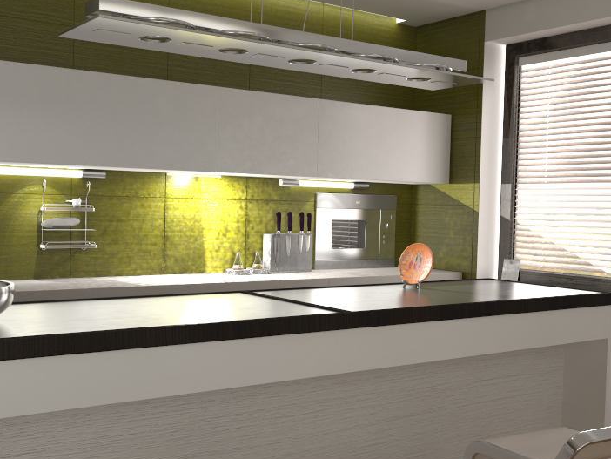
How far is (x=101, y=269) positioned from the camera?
3.88 m

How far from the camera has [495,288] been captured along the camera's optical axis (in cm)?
344

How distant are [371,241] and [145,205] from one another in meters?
1.60

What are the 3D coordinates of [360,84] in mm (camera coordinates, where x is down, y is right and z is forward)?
(-907, 344, 4889)

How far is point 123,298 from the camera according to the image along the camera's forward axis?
270 cm

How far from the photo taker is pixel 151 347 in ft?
6.79

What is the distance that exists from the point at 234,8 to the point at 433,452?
2604 mm

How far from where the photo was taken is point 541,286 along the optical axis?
11.8 ft

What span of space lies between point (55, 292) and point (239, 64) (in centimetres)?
176

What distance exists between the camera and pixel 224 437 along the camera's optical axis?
2.47 m

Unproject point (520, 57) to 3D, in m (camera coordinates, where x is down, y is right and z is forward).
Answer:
(-1.03, 1.29, 4.74)

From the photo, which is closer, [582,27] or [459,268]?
[582,27]

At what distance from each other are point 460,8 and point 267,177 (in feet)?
5.06

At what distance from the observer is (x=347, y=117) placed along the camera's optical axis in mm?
4397

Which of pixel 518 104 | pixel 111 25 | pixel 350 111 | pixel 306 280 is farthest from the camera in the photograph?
pixel 518 104

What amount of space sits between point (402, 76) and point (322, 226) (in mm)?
1808

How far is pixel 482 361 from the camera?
3.22m

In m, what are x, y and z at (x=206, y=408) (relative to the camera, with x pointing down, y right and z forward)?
(0.57, -0.31, 2.42)

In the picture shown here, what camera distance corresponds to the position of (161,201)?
407cm

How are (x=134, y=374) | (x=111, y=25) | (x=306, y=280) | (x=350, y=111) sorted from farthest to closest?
(x=350, y=111) > (x=306, y=280) > (x=111, y=25) > (x=134, y=374)

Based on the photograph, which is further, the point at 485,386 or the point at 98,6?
the point at 485,386

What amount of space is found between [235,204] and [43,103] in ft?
4.39

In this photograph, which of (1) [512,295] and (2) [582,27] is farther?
(2) [582,27]
